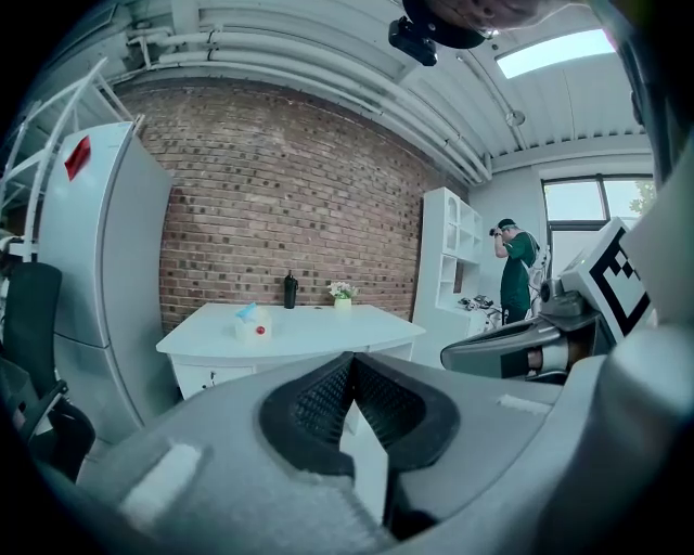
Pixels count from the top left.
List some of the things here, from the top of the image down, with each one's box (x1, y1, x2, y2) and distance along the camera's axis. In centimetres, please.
1. white shelf cabinet: [412, 188, 485, 369]; 142.4 cm
2. black bottle: [284, 271, 298, 309]; 97.1 cm
3. white flower pot: [334, 298, 352, 310]; 110.9 cm
4. white tissue box: [235, 307, 272, 343]; 51.5 cm

